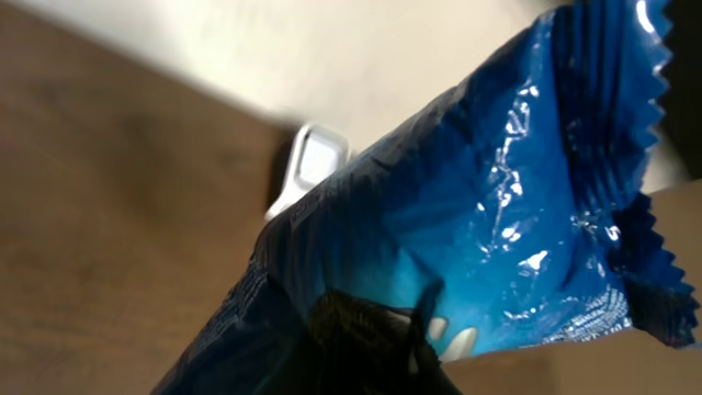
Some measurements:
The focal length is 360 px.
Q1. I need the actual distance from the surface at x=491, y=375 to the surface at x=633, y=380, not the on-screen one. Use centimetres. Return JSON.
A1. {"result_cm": 29.8}

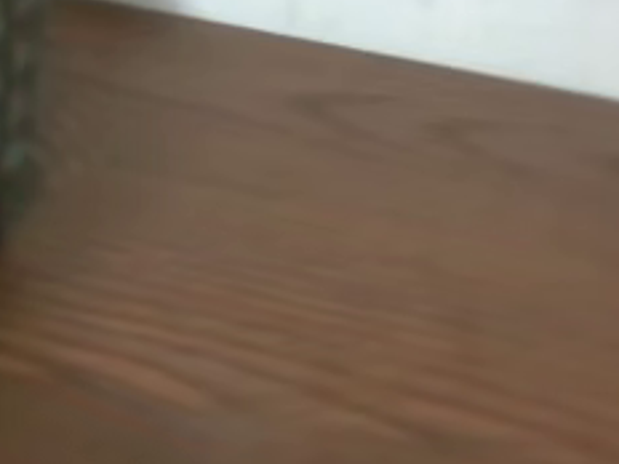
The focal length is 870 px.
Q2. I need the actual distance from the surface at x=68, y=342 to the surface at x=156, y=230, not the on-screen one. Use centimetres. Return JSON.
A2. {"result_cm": 7.9}

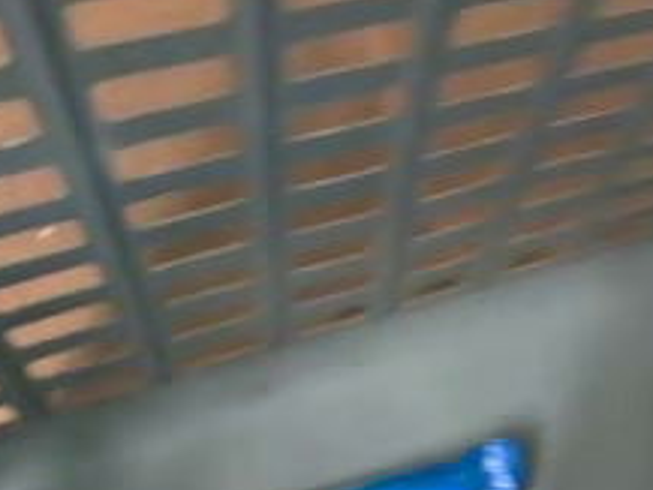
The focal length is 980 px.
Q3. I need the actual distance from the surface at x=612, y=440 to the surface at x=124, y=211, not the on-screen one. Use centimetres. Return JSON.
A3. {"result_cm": 19.6}

